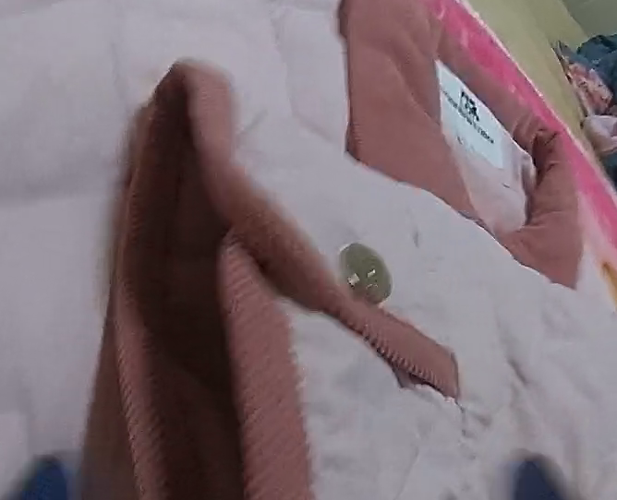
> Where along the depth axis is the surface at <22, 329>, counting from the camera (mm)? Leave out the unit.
108
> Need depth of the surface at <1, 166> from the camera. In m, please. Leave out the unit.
0.117
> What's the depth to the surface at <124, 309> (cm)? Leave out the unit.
12.0
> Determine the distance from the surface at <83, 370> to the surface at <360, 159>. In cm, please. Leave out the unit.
14.5
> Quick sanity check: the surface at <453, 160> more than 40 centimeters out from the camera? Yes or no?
no
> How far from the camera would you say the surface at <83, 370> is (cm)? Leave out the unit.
11.5
